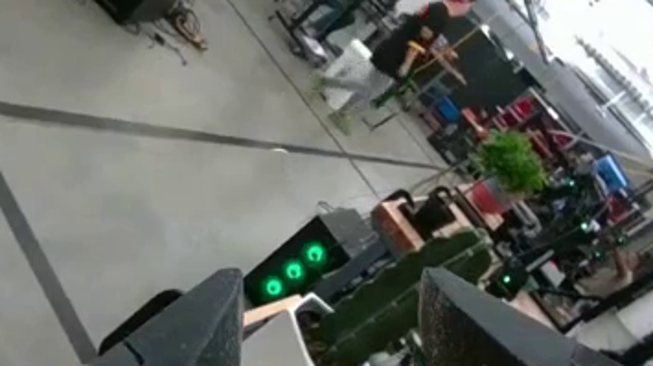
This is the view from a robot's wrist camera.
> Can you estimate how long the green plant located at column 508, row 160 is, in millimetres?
Maybe 224 millimetres.
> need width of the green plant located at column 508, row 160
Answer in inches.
About 5.8 inches, judging by the image.
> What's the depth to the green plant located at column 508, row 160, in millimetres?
Looks like 1879 millimetres.
